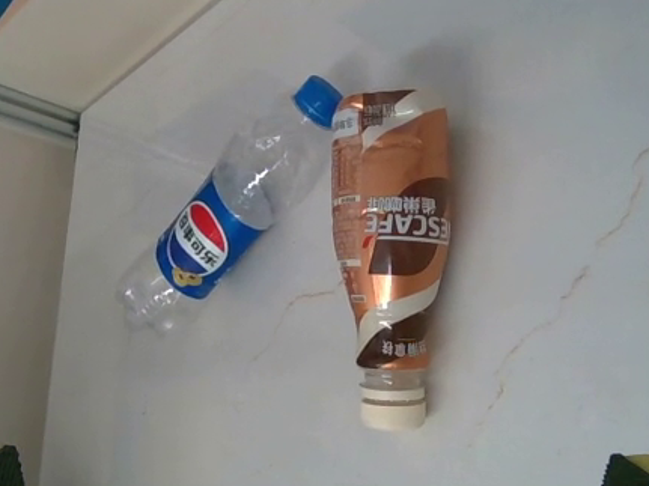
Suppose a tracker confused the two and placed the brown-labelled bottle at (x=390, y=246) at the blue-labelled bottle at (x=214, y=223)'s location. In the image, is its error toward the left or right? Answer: left
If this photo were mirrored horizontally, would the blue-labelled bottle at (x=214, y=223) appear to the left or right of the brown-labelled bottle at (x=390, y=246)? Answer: right
